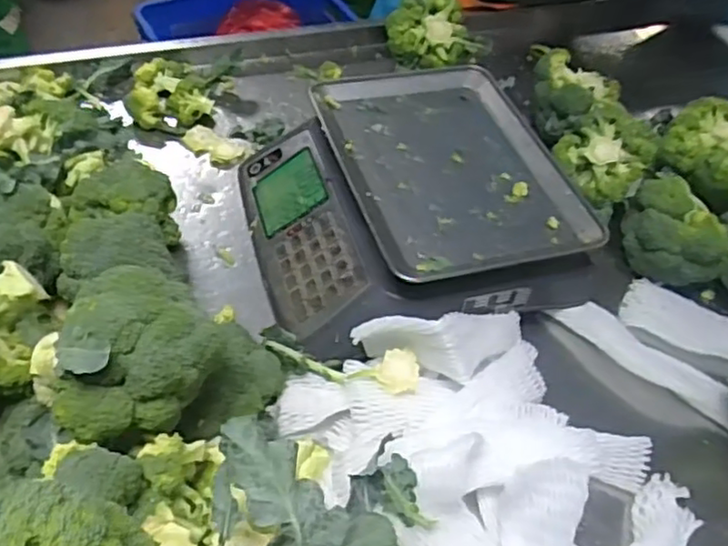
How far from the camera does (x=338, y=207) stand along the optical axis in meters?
0.71

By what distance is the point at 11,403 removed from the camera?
53.8 cm

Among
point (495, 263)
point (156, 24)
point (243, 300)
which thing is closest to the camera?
point (495, 263)

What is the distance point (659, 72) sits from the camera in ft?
3.62

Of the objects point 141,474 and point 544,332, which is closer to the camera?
point 141,474

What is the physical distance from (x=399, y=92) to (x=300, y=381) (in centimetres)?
37.9

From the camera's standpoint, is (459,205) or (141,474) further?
(459,205)

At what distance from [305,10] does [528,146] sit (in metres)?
1.46

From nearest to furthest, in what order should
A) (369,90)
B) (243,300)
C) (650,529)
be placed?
(650,529) → (243,300) → (369,90)

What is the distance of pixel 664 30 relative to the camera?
1079 millimetres

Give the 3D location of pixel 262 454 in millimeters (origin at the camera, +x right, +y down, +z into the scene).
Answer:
(-60, 108, 398)

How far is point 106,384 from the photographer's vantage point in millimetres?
459

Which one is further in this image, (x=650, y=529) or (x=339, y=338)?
(x=339, y=338)

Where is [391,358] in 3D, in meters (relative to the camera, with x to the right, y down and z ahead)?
(0.026, 0.080, 0.622)

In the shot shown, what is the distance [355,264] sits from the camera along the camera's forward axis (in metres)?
0.67

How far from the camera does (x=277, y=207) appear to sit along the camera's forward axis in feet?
2.52

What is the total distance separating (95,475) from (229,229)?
1.326ft

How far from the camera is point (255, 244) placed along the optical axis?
761mm

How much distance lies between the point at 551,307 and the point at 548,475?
8.65 inches

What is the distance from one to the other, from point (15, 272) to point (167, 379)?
0.531ft

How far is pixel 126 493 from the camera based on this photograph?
45.4cm

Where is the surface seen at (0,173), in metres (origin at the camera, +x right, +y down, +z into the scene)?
(-0.346, -0.095, 0.636)

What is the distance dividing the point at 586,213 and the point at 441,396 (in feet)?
0.81
